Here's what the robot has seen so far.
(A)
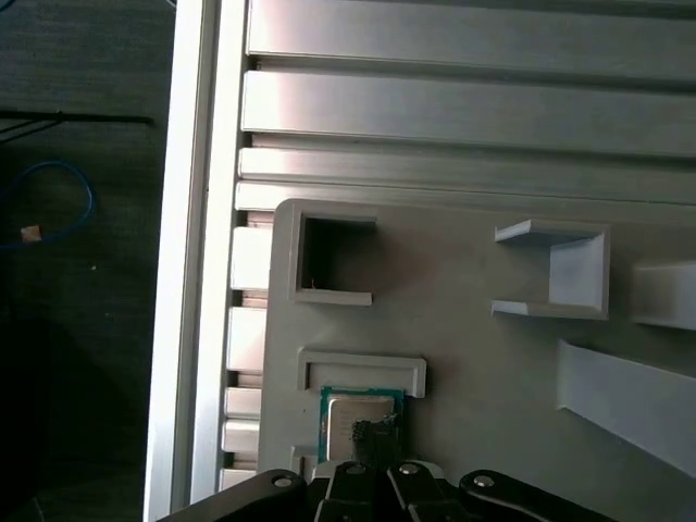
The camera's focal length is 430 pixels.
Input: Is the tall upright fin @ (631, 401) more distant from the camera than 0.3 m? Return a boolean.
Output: false
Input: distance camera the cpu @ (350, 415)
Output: 0.191 m
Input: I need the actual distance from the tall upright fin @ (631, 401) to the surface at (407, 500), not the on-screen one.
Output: 0.109 m
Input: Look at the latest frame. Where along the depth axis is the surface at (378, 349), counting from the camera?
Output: 0.207 m
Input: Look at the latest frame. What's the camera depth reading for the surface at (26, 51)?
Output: 1.099 m
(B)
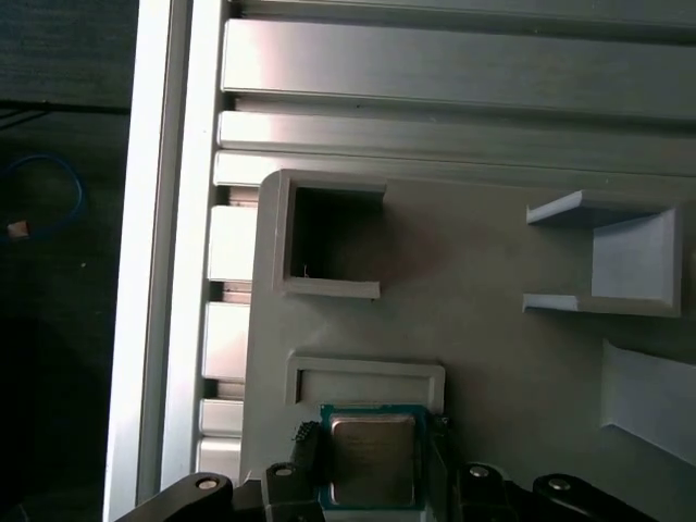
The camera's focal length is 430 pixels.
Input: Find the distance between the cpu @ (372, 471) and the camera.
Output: 0.147 m
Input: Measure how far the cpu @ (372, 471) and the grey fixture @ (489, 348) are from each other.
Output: 0.065 m
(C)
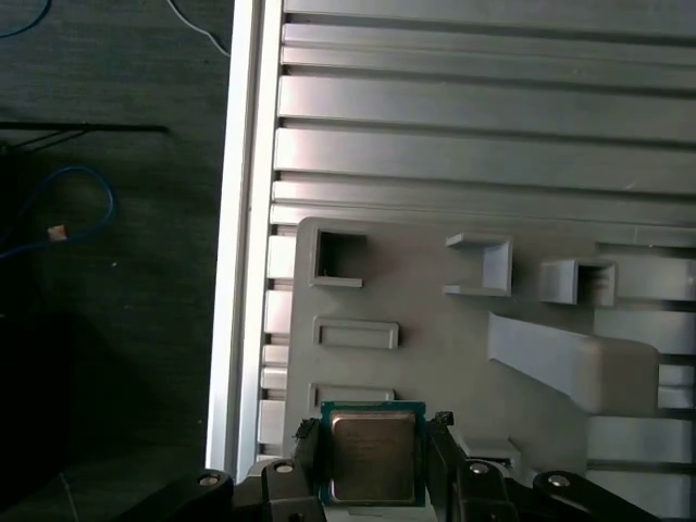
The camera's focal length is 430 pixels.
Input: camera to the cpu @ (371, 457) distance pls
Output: 0.149 m
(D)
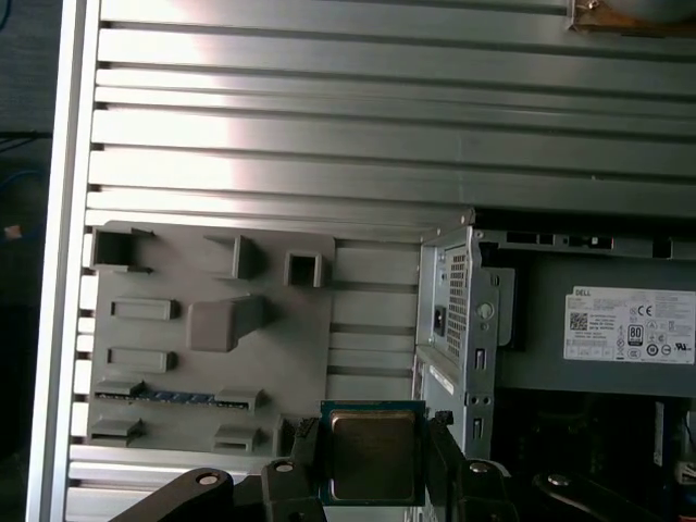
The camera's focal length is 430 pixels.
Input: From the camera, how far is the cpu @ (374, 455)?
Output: 0.149 m
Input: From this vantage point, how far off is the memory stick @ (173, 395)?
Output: 0.389 m
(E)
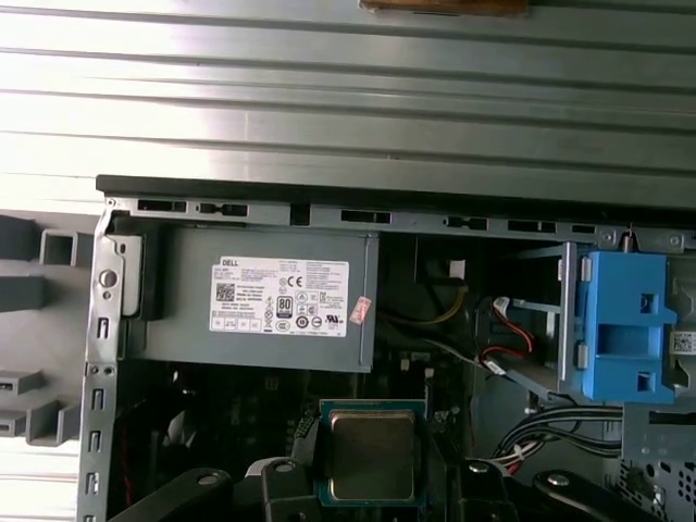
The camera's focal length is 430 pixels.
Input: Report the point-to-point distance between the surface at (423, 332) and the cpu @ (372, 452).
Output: 0.246 m
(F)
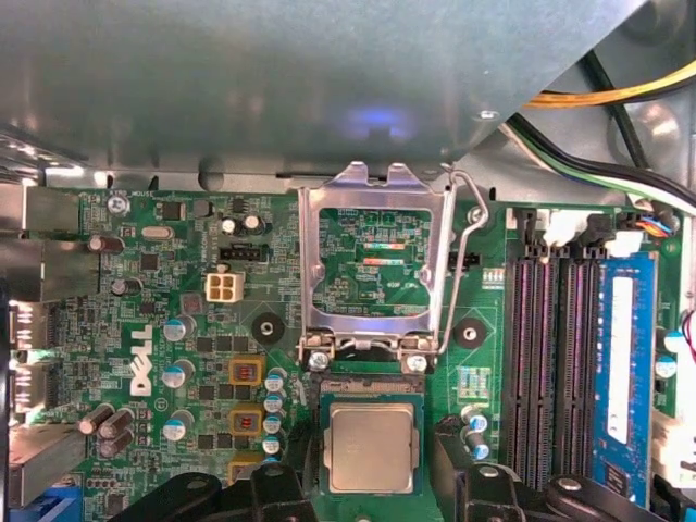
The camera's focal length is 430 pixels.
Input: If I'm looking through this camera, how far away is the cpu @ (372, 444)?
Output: 0.149 m
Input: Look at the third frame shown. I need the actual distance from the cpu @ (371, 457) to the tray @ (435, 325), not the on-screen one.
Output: 0.170 m
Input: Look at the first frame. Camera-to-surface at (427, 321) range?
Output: 0.208 m
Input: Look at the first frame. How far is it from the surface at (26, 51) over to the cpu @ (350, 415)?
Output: 1.376 m
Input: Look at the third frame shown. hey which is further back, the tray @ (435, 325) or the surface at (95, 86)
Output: the surface at (95, 86)
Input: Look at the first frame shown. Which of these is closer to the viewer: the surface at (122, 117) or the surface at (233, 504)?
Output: the surface at (233, 504)
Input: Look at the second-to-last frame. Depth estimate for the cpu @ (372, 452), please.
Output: 0.149 m
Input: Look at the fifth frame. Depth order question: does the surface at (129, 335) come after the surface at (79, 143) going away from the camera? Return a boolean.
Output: false
